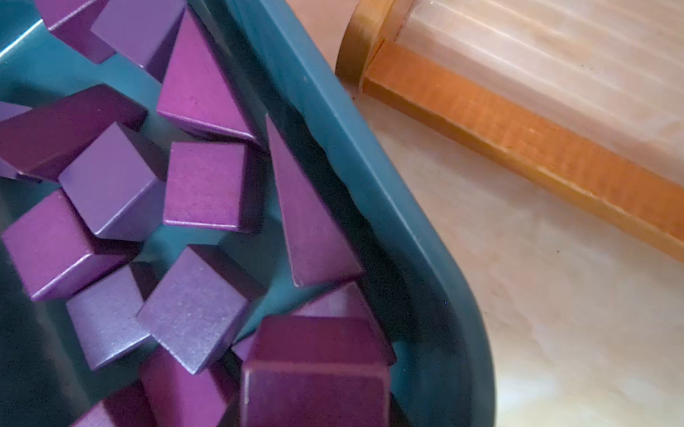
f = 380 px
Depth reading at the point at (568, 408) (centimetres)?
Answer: 15.1 centimeters
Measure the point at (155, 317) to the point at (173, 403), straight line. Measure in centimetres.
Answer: 3.5 centimeters
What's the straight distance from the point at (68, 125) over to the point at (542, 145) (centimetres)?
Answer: 18.0 centimeters
